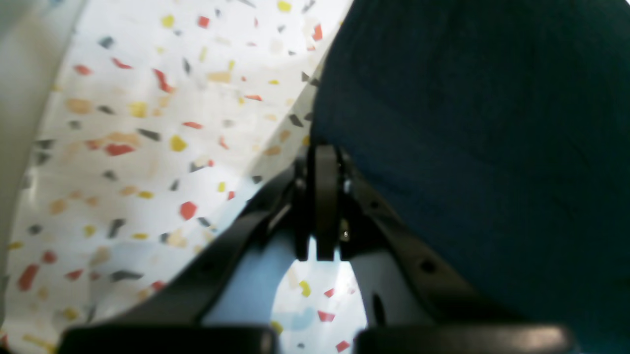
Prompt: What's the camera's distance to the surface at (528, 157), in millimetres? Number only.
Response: 241

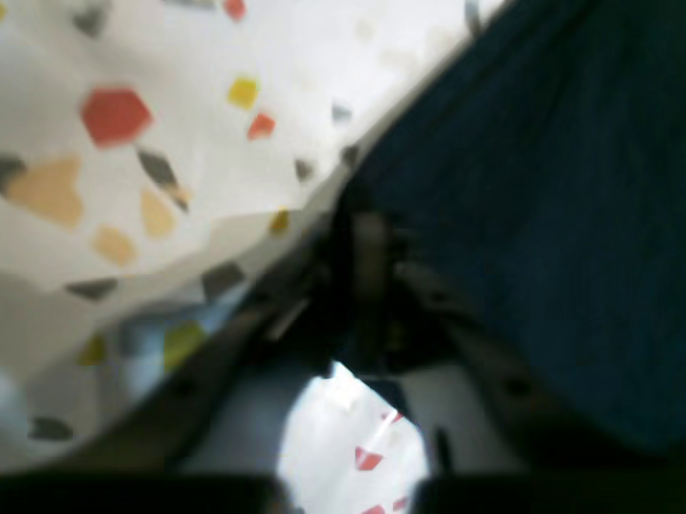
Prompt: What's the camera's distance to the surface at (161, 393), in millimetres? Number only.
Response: 63

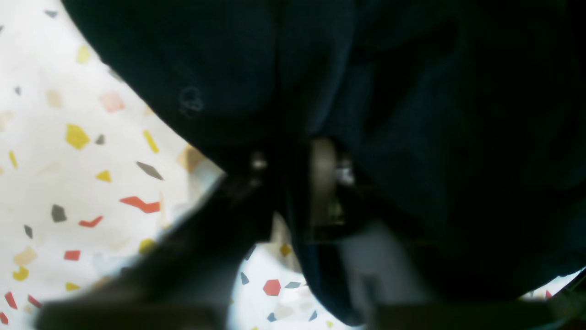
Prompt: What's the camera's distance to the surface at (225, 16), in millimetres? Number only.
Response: 113

